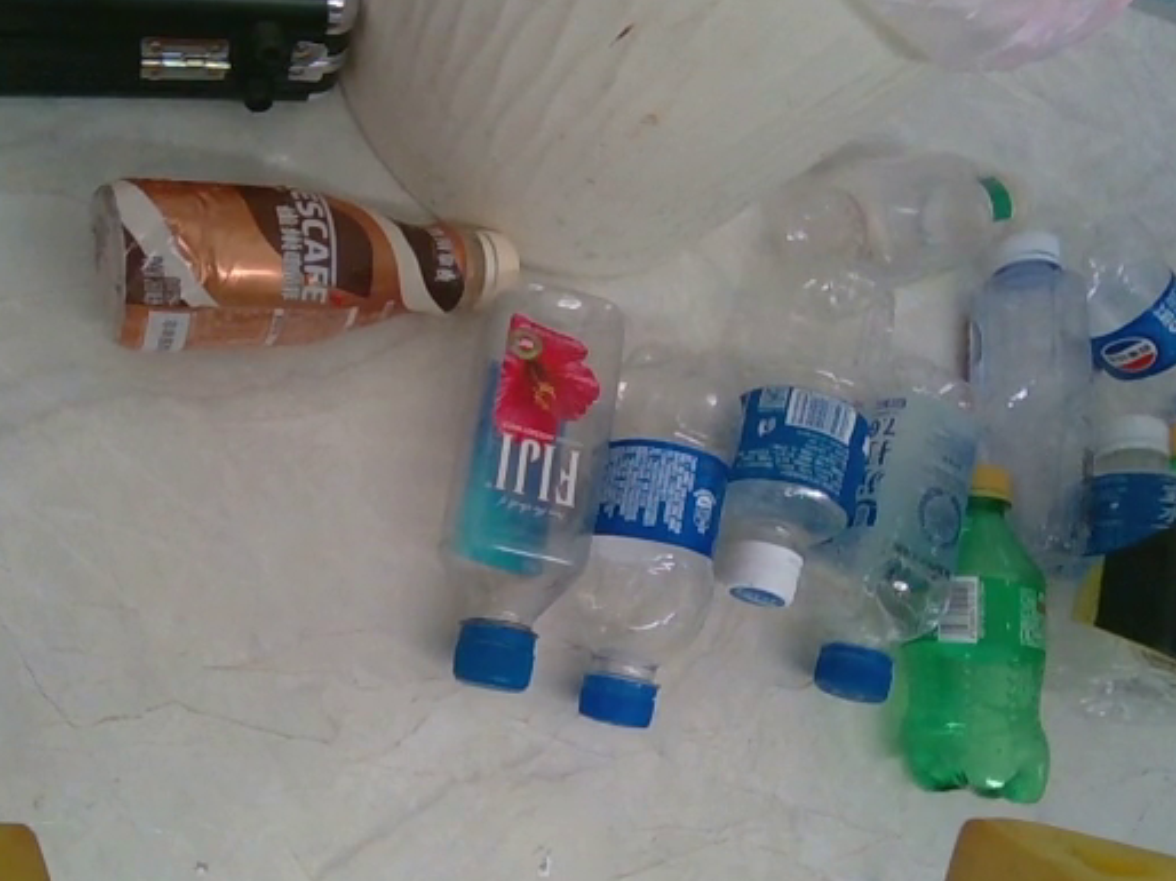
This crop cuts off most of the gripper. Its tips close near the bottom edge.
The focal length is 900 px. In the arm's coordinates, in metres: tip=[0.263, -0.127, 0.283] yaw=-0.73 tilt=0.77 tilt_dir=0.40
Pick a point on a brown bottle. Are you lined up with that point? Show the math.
Brown bottle: at (271, 259)
Going straight down, the gripper lands at: (216, 776)
Error right in the image ≈ 0.001 m
Error up in the image ≈ 0.177 m
Image right, in the arm's axes = (cos(yaw), sin(yaw)) = (cos(-0.73), sin(-0.73)) = (0.745, -0.667)
Image up, in the arm's axes = (-sin(yaw), cos(yaw)) = (0.667, 0.745)
Move = error right × image right + error up × image up = 0.001 × (0.745, -0.667) + 0.177 × (0.667, 0.745) = (0.119, 0.131) m
Goal = tip + move = (0.263, -0.127) + (0.119, 0.131) = (0.382, 0.004) m
Distance to move = √(0.119² + 0.131²) = 0.177 m
Lined up (within 0.02 m)? 0.177 ≥ 0.02, so no
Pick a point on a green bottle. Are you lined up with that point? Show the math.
Green bottle: at (978, 657)
Going straight down, the gripper lands at: (216, 776)
Error right in the image ≈ 0.328 m
Error up in the image ≈ 0.047 m
Image right, in the arm's axes = (cos(yaw), sin(yaw)) = (cos(-0.73), sin(-0.73)) = (0.745, -0.667)
Image up, in the arm's axes = (-sin(yaw), cos(yaw)) = (0.667, 0.745)
Move = error right × image right + error up × image up = 0.328 × (0.745, -0.667) + 0.047 × (0.667, 0.745) = (0.276, -0.184) m
Goal = tip + move = (0.263, -0.127) + (0.276, -0.184) = (0.539, -0.311) m
Distance to move = √(0.276² + (-0.184)²) = 0.332 m
Lined up (within 0.02 m)? 0.332 ≥ 0.02, so no
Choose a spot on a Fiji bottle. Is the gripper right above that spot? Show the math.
Fiji bottle: at (522, 486)
Going straight down, the gripper lands at: (216, 776)
Error right in the image ≈ 0.099 m
Error up in the image ≈ 0.106 m
Image right, in the arm's axes = (cos(yaw), sin(yaw)) = (cos(-0.73), sin(-0.73)) = (0.745, -0.667)
Image up, in the arm's axes = (-sin(yaw), cos(yaw)) = (0.667, 0.745)
Move = error right × image right + error up × image up = 0.099 × (0.745, -0.667) + 0.106 × (0.667, 0.745) = (0.144, 0.013) m
Goal = tip + move = (0.263, -0.127) + (0.144, 0.013) = (0.407, -0.114) m
Distance to move = √(0.144² + 0.013²) = 0.145 m
Lined up (within 0.02 m)? 0.145 ≥ 0.02, so no
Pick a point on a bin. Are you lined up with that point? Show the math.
Bin: at (618, 117)
Going straight down, the gripper lands at: (216, 776)
Error right in the image ≈ 0.103 m
Error up in the image ≈ 0.215 m
Image right, in the arm's axes = (cos(yaw), sin(yaw)) = (cos(-0.73), sin(-0.73)) = (0.745, -0.667)
Image up, in the arm's axes = (-sin(yaw), cos(yaw)) = (0.667, 0.745)
Move = error right × image right + error up × image up = 0.103 × (0.745, -0.667) + 0.215 × (0.667, 0.745) = (0.220, 0.091) m
Goal = tip + move = (0.263, -0.127) + (0.220, 0.091) = (0.483, -0.036) m
Distance to move = √(0.220² + 0.091²) = 0.238 m
Lined up (within 0.02 m)? 0.238 ≥ 0.02, so no
